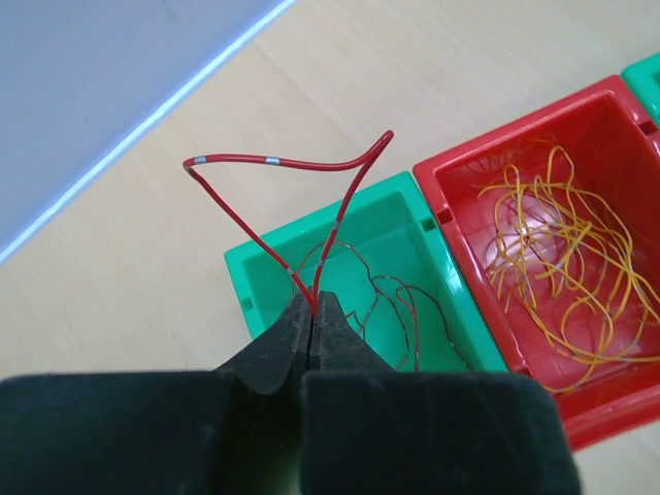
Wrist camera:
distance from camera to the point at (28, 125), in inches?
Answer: 11.8
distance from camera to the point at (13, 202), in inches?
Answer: 13.5
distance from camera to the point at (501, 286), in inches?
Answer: 10.8
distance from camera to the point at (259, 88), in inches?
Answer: 13.7
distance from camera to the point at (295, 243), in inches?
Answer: 9.6
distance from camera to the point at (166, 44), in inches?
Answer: 12.7
